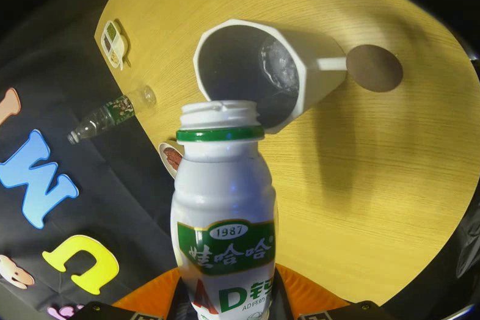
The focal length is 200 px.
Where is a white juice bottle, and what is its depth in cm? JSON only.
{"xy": [224, 237], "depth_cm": 8.3}
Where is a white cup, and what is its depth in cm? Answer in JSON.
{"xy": [235, 76], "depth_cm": 14.2}
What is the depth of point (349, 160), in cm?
20.9
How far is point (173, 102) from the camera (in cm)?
34.3
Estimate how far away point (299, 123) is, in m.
0.220
